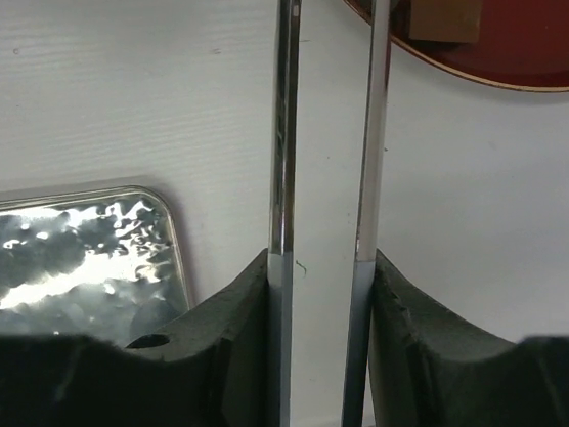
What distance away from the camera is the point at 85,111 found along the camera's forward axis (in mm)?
232

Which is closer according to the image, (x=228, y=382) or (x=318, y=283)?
(x=228, y=382)

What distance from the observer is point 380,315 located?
100 millimetres

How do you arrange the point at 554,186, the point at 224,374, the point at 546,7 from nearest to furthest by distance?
the point at 224,374 < the point at 546,7 < the point at 554,186

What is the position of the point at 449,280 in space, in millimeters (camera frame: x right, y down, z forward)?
(100, 40, 259)

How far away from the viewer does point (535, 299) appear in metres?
0.26

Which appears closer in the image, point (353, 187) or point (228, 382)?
point (228, 382)

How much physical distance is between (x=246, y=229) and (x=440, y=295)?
0.12 meters

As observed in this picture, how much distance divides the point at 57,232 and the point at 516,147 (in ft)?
0.84

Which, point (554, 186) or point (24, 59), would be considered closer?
point (24, 59)

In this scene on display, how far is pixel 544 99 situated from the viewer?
237 millimetres

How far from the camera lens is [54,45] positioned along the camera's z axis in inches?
8.86

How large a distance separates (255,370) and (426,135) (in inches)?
7.24

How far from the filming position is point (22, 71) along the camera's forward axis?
227 millimetres

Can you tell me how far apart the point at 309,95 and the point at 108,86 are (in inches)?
3.99

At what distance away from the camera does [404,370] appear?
7.0 cm

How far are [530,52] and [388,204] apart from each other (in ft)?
0.37

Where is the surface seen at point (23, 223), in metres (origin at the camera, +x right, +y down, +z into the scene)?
(-0.135, 0.005, 0.242)

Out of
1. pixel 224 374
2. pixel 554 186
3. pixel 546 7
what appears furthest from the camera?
pixel 554 186

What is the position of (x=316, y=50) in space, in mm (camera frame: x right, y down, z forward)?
(17, -85, 228)

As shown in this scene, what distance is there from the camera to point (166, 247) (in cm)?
24.6

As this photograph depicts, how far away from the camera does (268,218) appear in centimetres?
24.7

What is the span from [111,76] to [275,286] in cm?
16.4
